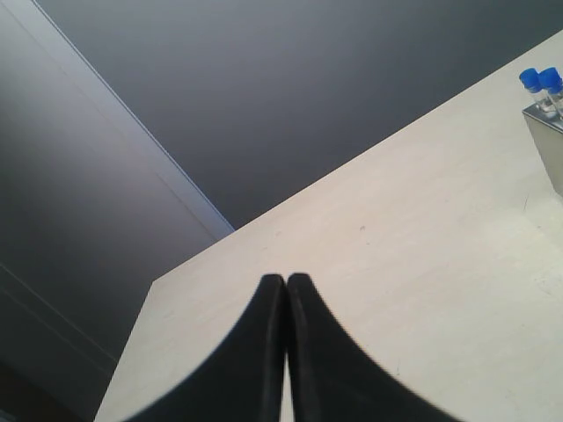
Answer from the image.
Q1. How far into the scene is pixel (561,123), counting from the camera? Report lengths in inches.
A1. Approximately 13 inches.

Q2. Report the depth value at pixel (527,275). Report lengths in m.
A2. Approximately 0.35 meters.

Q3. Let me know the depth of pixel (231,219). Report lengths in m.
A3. Approximately 1.08 meters.

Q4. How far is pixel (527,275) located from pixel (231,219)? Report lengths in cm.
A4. Approximately 80 centimeters.

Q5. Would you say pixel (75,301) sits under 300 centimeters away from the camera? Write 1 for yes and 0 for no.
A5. 1

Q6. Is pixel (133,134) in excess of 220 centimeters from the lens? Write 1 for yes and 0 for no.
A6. 0

